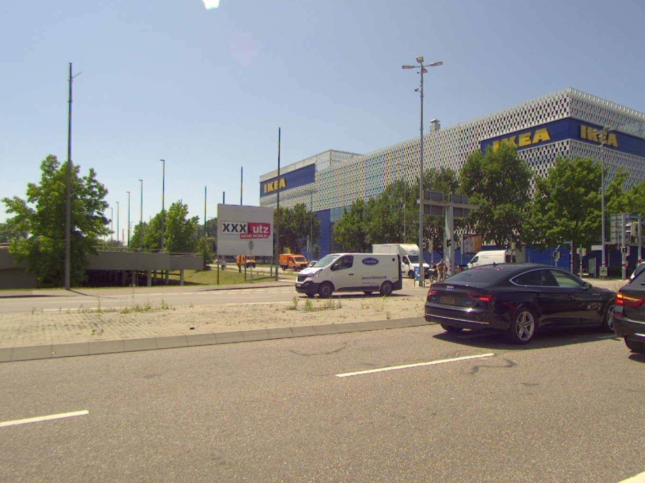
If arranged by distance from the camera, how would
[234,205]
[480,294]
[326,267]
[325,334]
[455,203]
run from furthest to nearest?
[234,205]
[455,203]
[326,267]
[325,334]
[480,294]

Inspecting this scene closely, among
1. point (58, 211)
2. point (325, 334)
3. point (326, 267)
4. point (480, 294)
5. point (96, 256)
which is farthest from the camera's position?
point (96, 256)

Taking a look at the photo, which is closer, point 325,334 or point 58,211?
point 325,334

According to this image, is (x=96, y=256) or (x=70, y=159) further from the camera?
(x=96, y=256)

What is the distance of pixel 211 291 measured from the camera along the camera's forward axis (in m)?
22.0

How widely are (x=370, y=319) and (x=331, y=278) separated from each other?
1074cm

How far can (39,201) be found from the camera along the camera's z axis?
27.4 m

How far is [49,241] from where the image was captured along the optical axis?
85.7ft

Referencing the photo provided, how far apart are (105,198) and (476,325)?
27.9 metres

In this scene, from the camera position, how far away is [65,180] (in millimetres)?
24321

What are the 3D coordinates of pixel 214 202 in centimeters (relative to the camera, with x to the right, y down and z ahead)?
(-918, -313, 3943)

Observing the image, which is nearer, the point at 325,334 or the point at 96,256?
the point at 325,334

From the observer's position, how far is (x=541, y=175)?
213ft

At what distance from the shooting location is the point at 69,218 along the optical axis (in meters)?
27.4

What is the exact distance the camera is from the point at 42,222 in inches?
1077

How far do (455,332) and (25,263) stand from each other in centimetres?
3116

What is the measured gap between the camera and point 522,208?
220 ft

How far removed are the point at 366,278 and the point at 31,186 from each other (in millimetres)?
20951

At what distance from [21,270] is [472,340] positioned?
3178 cm

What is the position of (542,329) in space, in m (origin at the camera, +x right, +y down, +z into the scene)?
(4.45, 1.71, 9.44)

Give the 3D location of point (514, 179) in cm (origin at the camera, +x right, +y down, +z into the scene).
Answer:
(2803, -873, 6891)

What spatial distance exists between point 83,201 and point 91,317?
22.7 meters

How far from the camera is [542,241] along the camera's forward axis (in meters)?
64.7
